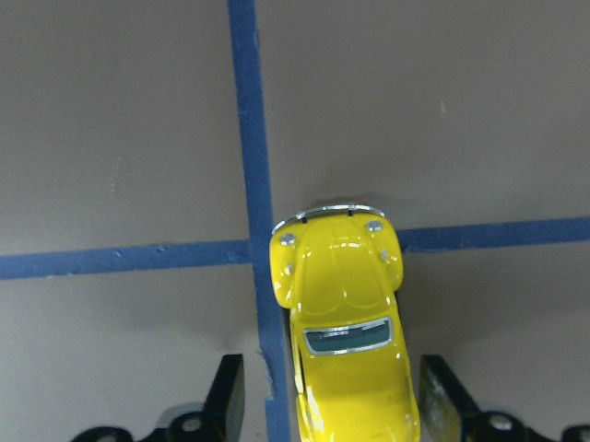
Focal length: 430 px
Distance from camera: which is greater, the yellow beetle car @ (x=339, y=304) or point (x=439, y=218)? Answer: Checking the yellow beetle car @ (x=339, y=304) against point (x=439, y=218), the farther from the camera turns out to be point (x=439, y=218).
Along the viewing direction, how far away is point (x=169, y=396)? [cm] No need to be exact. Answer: Seen from the camera, point (x=169, y=396) lies at a depth of 18 cm.
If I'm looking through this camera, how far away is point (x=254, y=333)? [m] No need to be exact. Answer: From where the picture was taken, point (x=254, y=333) is about 0.18 m away.
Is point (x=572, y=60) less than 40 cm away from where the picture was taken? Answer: yes
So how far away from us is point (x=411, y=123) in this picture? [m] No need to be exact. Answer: From the viewpoint of this photo, point (x=411, y=123) is 0.17 m away.
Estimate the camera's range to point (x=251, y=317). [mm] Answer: The distance between the lens and point (x=251, y=317) is 176 mm.
